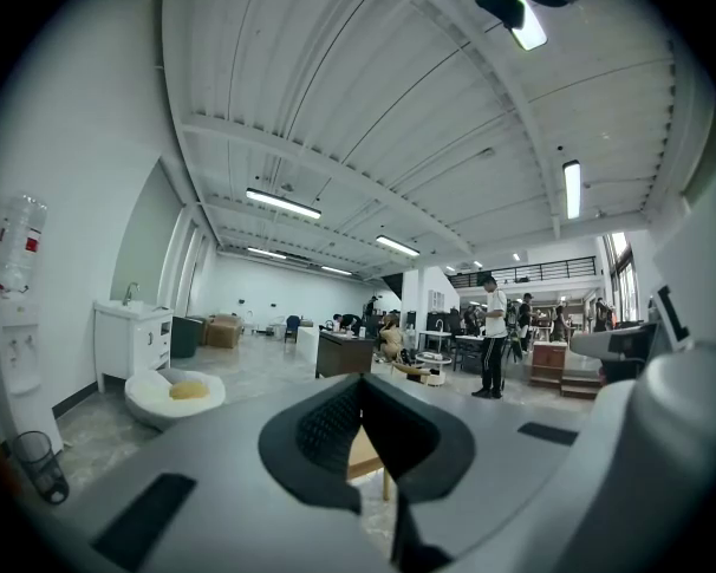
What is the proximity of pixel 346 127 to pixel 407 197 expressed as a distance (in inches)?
55.09

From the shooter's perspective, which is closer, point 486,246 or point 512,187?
point 512,187

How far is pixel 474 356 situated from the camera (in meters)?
3.366

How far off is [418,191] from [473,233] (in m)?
1.729

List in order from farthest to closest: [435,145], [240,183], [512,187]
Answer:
[240,183] → [512,187] → [435,145]

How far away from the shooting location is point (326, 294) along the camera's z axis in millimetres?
5301

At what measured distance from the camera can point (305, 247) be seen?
16.302ft

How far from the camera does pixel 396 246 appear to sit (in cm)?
360.5

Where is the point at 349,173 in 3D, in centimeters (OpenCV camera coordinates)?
(-11.4, -143.7, 202.2)

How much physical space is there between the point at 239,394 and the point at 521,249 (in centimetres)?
527.6

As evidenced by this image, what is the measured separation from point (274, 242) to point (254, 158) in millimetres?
2934

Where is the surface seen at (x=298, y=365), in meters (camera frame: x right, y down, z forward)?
(-1.116, 1.482, 3.074)

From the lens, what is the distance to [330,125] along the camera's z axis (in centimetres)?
144.3

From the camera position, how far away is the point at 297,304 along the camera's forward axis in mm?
5023

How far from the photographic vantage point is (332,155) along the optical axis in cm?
185.5

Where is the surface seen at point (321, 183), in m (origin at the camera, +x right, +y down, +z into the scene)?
(-0.536, -1.526, 2.394)

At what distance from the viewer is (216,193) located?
8.391 feet

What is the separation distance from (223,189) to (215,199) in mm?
415

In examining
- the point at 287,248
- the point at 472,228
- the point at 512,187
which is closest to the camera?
the point at 512,187

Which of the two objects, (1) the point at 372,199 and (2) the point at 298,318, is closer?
(1) the point at 372,199

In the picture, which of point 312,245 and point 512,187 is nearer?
point 512,187

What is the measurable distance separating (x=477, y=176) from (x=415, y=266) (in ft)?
10.724

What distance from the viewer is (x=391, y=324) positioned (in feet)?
13.721
